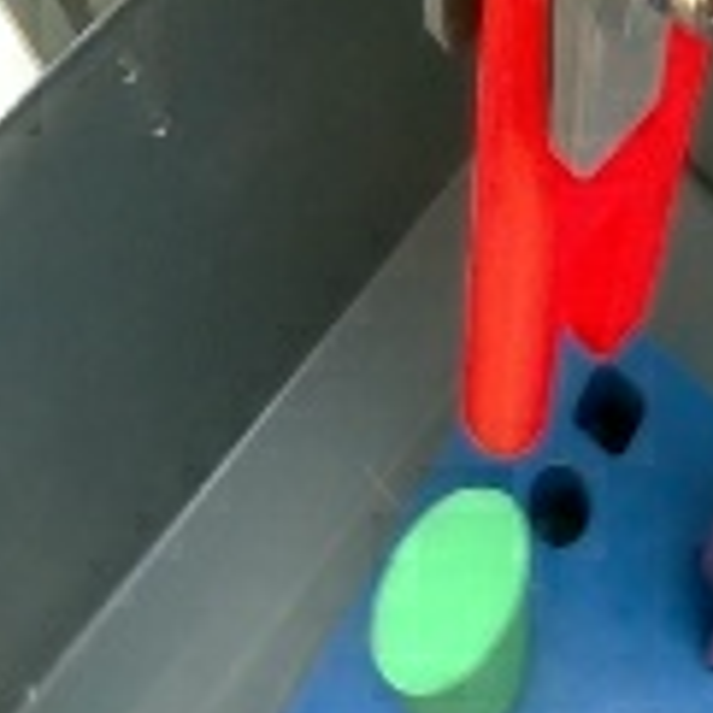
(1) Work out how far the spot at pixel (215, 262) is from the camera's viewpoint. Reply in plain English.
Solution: The distance between the lens and the spot at pixel (215, 262) is 35.9 cm.
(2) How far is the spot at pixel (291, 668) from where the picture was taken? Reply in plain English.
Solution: From the viewpoint of this photo, the spot at pixel (291, 668) is 37.2 cm away.
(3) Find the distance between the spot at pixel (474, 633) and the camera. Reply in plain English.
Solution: The distance from the camera to the spot at pixel (474, 633) is 21.7 cm.
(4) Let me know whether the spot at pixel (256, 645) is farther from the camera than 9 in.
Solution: yes
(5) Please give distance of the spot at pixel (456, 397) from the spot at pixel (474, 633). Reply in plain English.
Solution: The real-world distance between the spot at pixel (456, 397) and the spot at pixel (474, 633) is approximately 18.0 cm.
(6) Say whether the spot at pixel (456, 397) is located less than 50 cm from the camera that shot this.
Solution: yes
